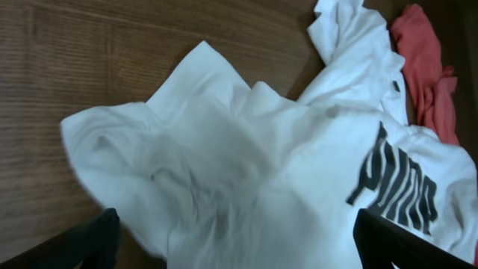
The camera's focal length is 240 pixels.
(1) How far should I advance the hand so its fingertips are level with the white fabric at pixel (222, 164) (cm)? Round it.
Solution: 7cm.
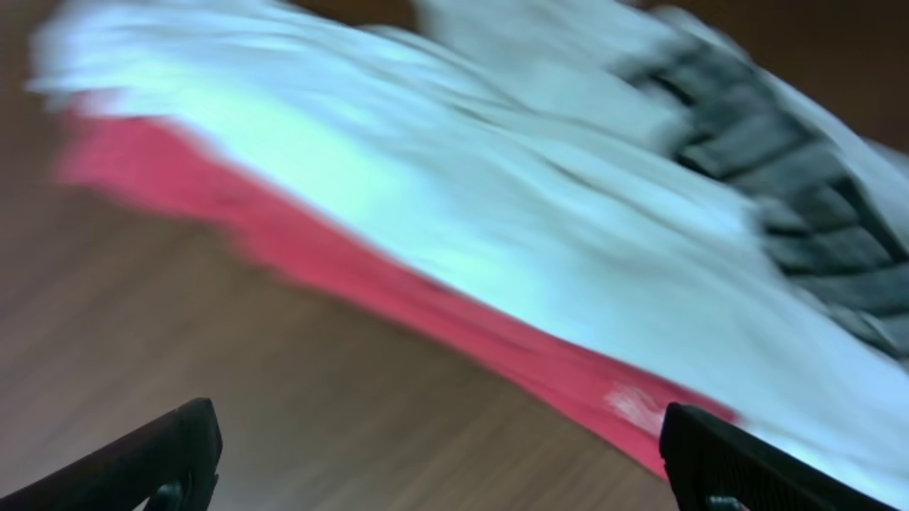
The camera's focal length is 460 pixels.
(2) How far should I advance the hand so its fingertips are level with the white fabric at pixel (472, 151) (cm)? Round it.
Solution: 21cm.
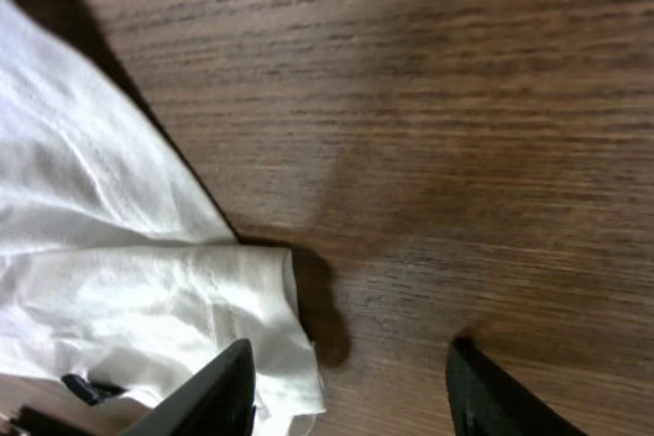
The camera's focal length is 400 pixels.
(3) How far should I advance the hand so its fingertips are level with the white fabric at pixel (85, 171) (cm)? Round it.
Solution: 2cm.
